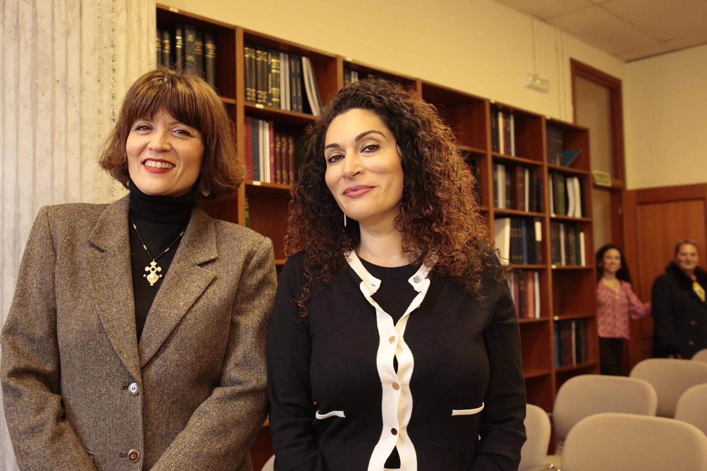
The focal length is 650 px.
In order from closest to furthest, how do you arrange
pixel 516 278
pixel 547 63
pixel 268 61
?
pixel 268 61
pixel 516 278
pixel 547 63

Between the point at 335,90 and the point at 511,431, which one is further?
the point at 335,90

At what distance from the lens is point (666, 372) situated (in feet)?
12.5

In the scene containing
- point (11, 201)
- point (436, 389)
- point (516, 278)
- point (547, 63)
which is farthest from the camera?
point (547, 63)

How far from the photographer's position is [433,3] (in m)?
4.67

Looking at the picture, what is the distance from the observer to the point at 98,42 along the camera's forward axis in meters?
2.22

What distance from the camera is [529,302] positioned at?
4.73m

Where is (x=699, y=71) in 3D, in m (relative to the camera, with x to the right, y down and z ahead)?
(3.31, -1.57, 6.25)

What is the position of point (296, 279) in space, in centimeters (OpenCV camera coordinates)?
(-13, 10, 146)

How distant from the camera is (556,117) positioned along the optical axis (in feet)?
18.8

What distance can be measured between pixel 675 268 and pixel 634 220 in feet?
3.09

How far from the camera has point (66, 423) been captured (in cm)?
133

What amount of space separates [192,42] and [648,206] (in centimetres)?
510

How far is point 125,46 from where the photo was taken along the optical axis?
232 centimetres

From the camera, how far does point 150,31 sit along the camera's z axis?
249 centimetres

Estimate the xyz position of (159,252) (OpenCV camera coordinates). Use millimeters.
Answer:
(-456, 40, 1510)

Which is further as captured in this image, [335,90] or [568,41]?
[568,41]

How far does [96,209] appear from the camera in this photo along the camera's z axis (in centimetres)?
153

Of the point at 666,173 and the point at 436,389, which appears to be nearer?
the point at 436,389

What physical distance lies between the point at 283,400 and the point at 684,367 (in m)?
3.18

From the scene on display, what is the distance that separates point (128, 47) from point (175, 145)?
1062 millimetres

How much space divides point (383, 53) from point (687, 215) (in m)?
3.72

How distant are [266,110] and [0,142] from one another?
52.1 inches
